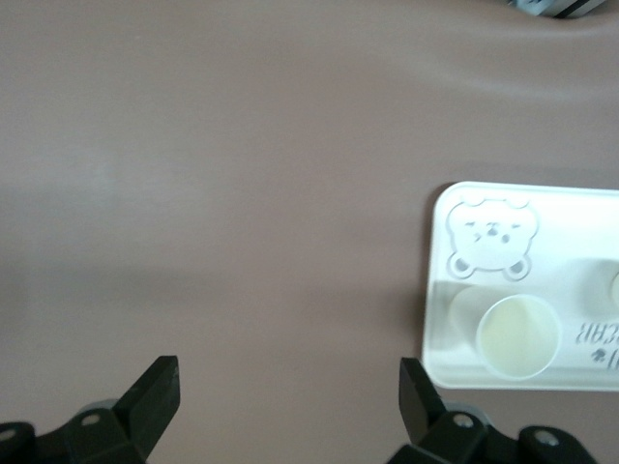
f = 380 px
Query: How far does the spot at x=441, y=166 lie from the point of view of this shot?
Result: 39.3 centimeters
Query: At which pixel can you see the tray, and how far away, in centimetres?
Result: x=455, y=309, 38.7 centimeters
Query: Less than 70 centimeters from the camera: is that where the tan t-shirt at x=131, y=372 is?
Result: I can't see the tan t-shirt here.
